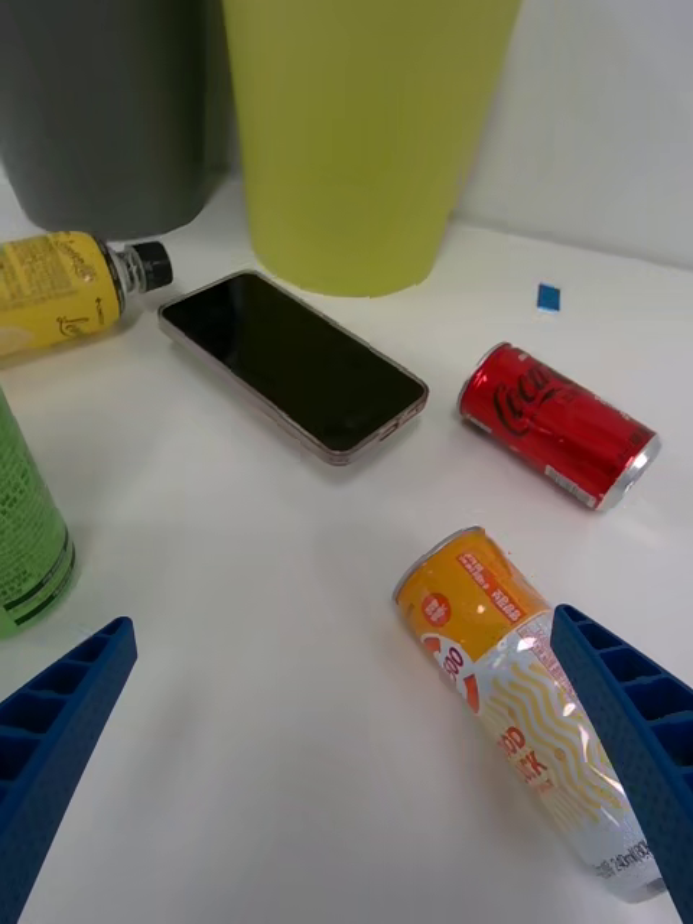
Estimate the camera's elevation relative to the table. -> Approx. 24.9 cm.
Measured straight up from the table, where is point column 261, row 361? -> Approx. 3.8 cm.
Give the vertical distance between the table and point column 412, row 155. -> Approx. 10.7 cm.
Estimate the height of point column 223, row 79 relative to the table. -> Approx. 9.0 cm.
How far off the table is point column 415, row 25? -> Approx. 17.8 cm.
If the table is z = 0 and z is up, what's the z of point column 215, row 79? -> Approx. 9.0 cm.
